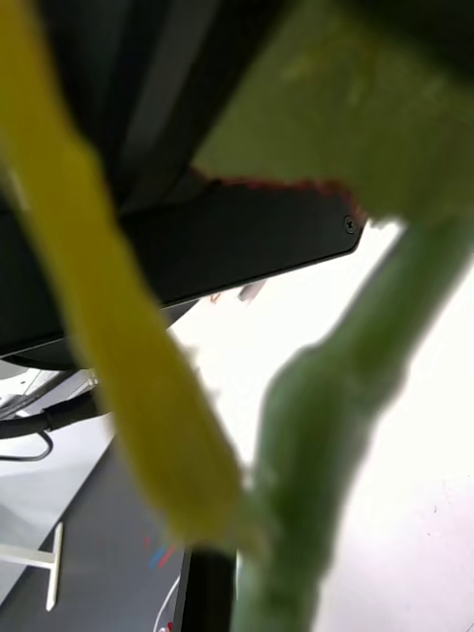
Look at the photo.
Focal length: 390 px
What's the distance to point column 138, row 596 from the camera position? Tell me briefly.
About 1.73 m from the camera.

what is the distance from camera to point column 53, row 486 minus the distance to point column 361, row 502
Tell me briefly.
Around 2.43 m, I think.

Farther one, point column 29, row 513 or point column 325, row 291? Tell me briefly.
Point column 29, row 513 sits farther back.

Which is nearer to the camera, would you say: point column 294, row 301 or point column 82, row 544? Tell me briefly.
Point column 294, row 301 is in front.

